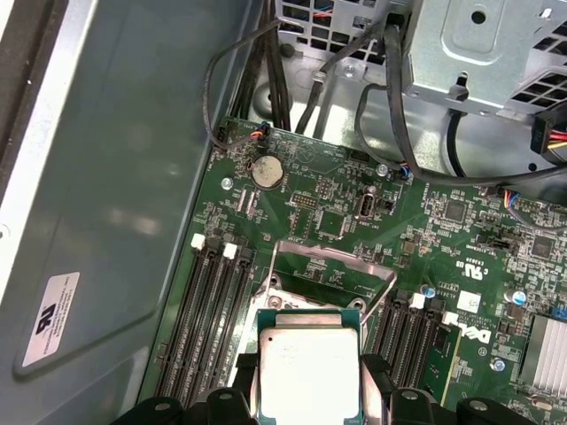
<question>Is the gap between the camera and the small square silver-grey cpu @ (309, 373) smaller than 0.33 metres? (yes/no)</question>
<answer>yes</answer>
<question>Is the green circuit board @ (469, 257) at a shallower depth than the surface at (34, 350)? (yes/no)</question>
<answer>no</answer>
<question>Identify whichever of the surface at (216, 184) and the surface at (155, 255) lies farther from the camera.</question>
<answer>the surface at (216, 184)</answer>
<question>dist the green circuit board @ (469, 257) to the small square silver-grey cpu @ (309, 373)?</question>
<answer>0.136 metres</answer>
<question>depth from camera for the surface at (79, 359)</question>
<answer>0.144 metres</answer>
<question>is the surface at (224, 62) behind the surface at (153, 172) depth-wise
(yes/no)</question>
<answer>yes</answer>
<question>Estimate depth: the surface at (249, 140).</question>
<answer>0.229 metres</answer>
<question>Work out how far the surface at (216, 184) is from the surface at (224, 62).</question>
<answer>0.075 metres</answer>
